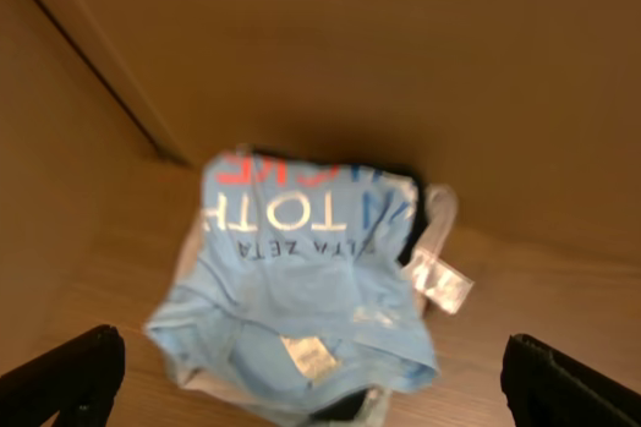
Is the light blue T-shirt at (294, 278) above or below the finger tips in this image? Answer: above
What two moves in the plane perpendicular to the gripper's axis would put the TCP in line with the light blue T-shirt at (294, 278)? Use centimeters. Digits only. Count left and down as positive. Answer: [1.8, 12.9]
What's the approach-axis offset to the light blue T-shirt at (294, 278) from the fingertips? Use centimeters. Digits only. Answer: 20.4
